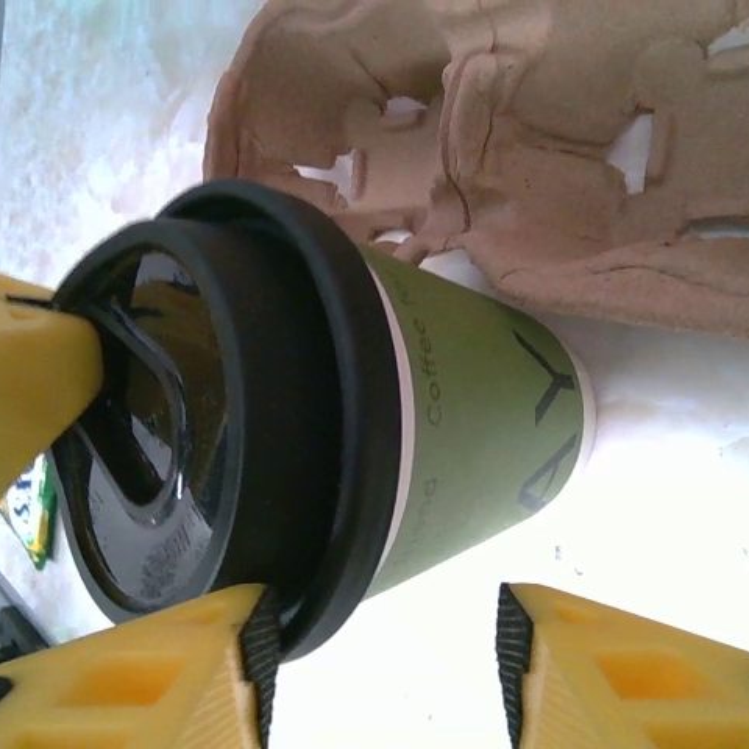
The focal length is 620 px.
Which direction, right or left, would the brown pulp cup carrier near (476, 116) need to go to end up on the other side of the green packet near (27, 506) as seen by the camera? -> Left.
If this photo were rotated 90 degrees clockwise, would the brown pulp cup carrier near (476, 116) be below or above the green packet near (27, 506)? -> Below.
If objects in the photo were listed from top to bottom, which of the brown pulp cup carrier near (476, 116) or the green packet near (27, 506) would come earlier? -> The brown pulp cup carrier.
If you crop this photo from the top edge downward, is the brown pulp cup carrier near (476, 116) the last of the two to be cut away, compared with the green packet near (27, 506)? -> No.
